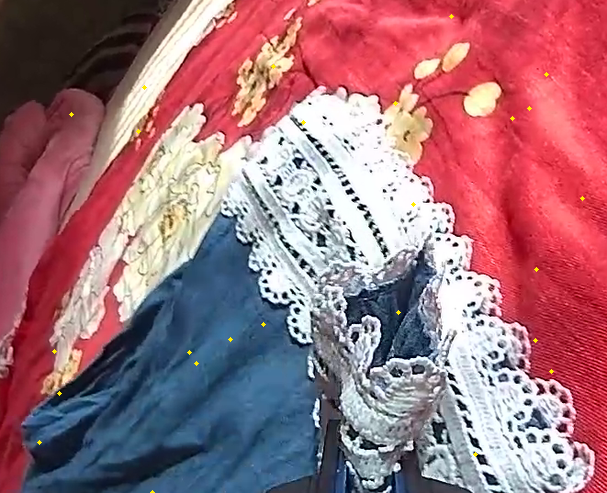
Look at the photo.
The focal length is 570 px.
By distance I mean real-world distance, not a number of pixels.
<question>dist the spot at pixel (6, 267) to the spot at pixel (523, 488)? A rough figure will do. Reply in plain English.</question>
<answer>A string stretched from the spot at pixel (6, 267) to the spot at pixel (523, 488) would measure 42 inches.</answer>
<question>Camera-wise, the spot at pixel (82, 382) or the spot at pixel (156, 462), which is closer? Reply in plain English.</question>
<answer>Of the spot at pixel (82, 382) and the spot at pixel (156, 462), the one in front from the camera's view is the spot at pixel (156, 462).</answer>
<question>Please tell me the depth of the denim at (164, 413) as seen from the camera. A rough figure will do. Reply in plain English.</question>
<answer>Seen from the camera, the denim at (164, 413) lies at a depth of 10 inches.</answer>
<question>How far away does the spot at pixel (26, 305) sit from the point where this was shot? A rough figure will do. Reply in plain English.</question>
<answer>The spot at pixel (26, 305) is at a depth of 32 inches.</answer>
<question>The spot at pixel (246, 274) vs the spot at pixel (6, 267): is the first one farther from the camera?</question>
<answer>no</answer>
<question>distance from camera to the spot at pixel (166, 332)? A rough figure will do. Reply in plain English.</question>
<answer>Relative to the camera, the spot at pixel (166, 332) sits at a depth of 11 inches.</answer>
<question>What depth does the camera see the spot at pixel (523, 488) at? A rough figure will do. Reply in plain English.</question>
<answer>Looking through the camera, the spot at pixel (523, 488) is about 4 inches away.</answer>
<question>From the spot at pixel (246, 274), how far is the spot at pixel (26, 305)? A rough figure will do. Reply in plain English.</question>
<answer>The segment joining the spot at pixel (246, 274) and the spot at pixel (26, 305) has a length of 28 inches.</answer>
